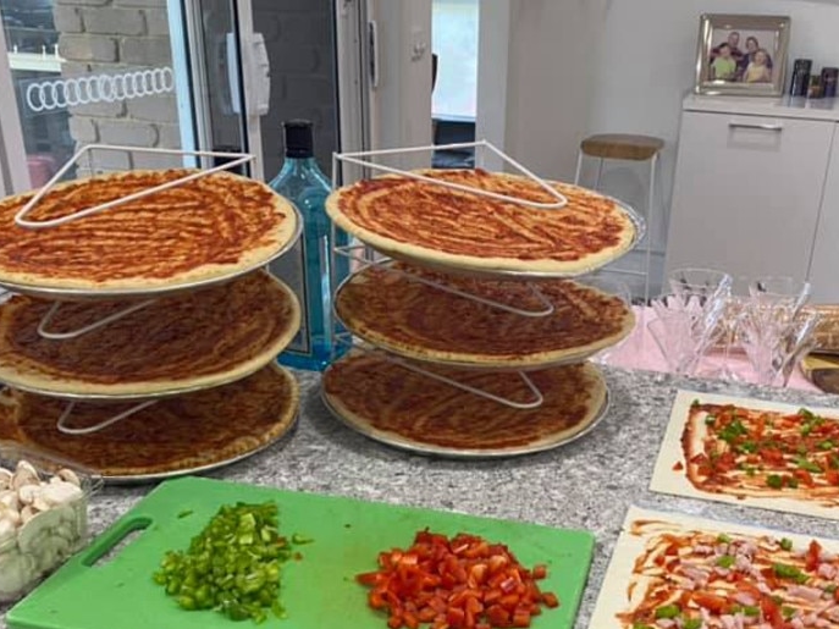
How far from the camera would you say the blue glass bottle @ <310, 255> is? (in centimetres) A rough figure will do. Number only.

129

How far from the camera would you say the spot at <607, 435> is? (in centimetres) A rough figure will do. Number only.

122

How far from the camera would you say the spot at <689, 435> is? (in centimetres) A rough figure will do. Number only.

122

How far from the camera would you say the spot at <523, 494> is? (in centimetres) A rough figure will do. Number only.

112

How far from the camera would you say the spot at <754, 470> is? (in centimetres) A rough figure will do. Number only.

115

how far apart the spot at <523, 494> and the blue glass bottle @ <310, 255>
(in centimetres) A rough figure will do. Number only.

33

